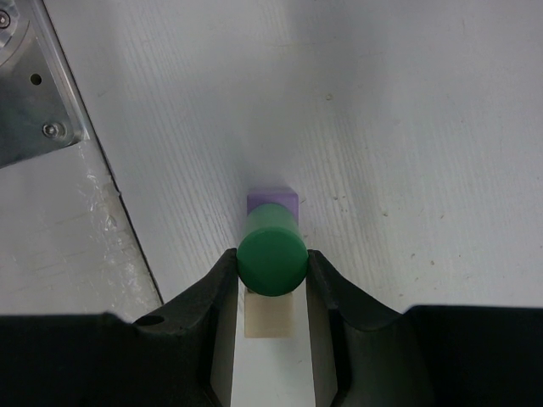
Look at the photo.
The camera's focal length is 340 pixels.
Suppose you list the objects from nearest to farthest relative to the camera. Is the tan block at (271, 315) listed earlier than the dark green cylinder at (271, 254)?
no
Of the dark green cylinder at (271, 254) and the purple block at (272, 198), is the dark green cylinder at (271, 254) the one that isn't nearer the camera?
no
